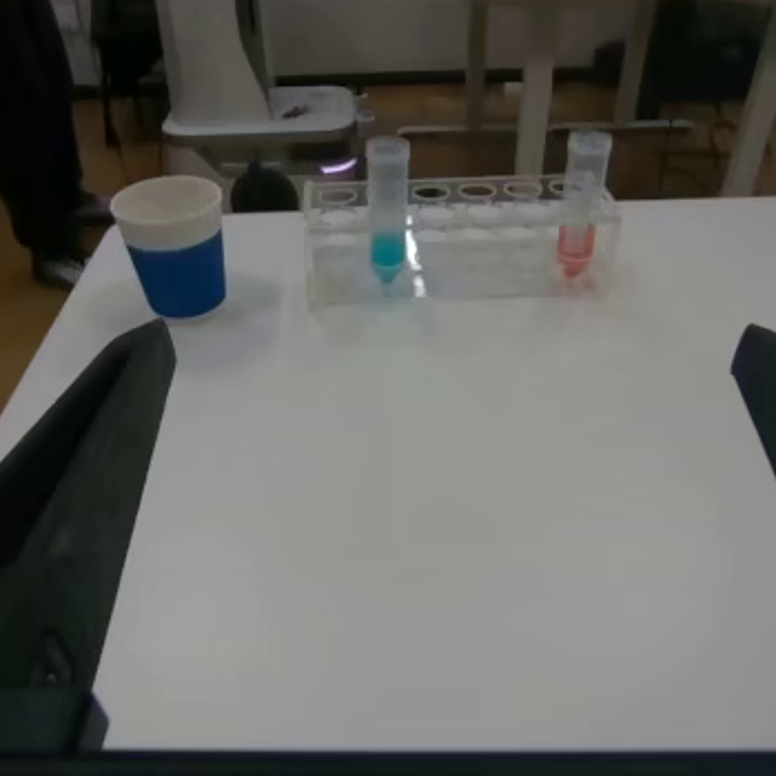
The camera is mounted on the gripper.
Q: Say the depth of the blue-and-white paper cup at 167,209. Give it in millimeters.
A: 529 millimeters, roughly.
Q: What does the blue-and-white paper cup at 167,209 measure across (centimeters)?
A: Probably around 6.2 centimeters.
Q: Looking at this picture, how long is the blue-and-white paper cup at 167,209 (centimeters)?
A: Somewhere around 10.2 centimeters.
